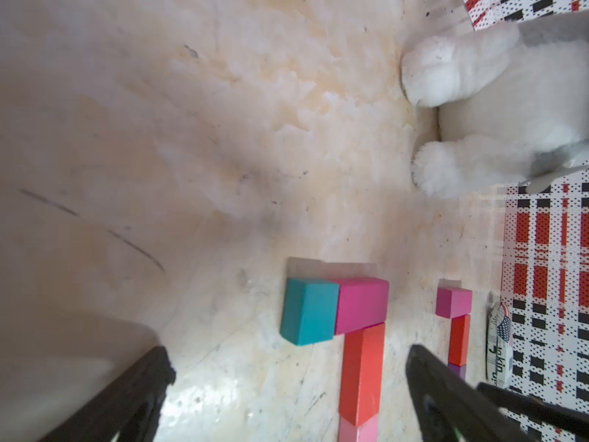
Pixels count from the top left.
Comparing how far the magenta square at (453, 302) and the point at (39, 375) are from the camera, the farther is the magenta square at (453, 302).
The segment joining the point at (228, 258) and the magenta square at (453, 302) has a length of 285 millimeters.
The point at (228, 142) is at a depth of 111 millimeters.
